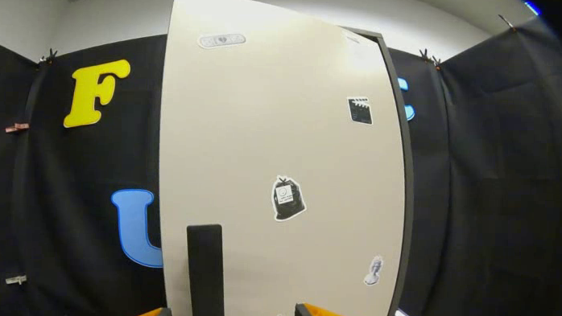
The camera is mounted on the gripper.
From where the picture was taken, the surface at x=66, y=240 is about 63.1 centimeters away.
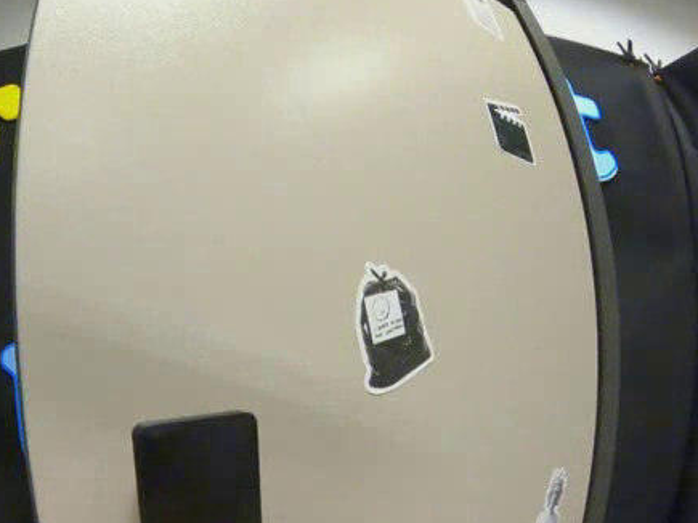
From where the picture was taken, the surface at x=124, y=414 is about 13.1 centimeters away.
